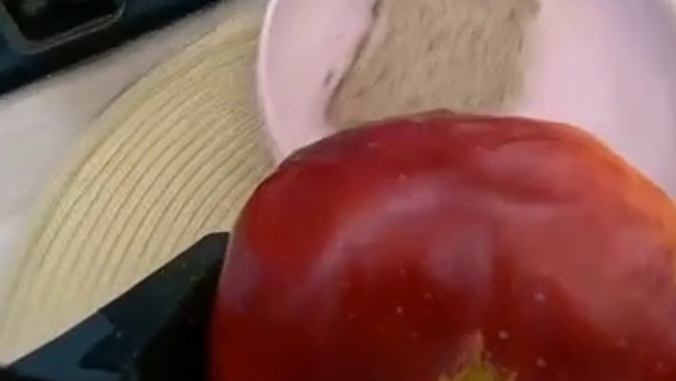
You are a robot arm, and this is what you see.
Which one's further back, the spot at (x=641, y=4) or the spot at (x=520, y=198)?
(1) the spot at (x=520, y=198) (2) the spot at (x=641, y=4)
(2) the spot at (x=641, y=4)

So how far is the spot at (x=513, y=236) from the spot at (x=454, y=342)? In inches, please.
0.5 inches

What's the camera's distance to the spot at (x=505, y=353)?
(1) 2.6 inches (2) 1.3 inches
(1) 2.6 inches

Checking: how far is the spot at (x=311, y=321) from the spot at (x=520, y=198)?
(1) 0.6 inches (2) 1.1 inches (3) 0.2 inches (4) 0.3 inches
(2) 1.1 inches

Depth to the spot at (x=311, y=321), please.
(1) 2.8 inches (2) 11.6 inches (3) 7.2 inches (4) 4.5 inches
(1) 2.8 inches

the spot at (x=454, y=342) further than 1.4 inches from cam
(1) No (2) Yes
(2) Yes

